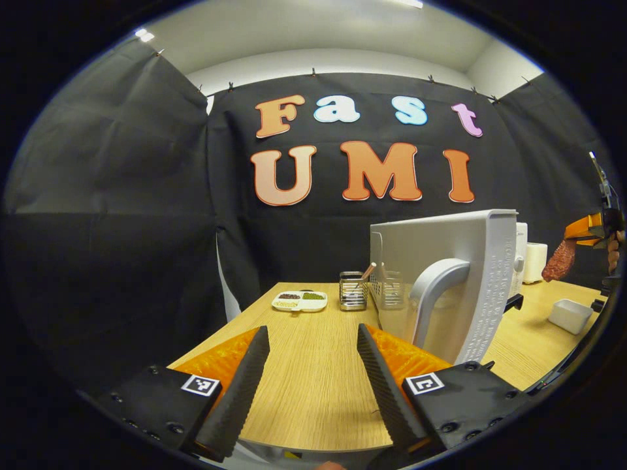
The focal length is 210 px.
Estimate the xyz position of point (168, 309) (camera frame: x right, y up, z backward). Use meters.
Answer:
(-0.565, -0.332, -0.624)

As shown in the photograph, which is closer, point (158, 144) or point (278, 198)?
point (158, 144)

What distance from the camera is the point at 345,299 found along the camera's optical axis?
56.9cm

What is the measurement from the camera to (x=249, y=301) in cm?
108.6

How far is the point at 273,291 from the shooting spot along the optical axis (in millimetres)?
760

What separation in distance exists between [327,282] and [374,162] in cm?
66.5

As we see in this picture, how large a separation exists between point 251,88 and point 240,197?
0.85 meters

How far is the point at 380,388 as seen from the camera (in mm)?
75

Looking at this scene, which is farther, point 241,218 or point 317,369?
point 241,218

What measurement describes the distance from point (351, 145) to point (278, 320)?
2.842ft

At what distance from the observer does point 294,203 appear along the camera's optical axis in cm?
94.0

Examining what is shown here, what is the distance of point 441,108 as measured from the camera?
78.6 cm

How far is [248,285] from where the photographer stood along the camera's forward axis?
1.06 m

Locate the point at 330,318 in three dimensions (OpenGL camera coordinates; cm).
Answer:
(4.4, -24.4, -49.9)

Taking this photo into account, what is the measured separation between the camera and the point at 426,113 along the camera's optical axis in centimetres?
80.7

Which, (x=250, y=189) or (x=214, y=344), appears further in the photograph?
(x=250, y=189)

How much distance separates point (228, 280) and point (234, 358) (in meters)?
1.05

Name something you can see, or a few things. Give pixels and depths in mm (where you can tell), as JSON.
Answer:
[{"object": "white dish", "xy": [571, 315]}, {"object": "metal utensil basket", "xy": [353, 290], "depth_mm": 568}, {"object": "divided plate", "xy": [300, 301], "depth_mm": 601}]
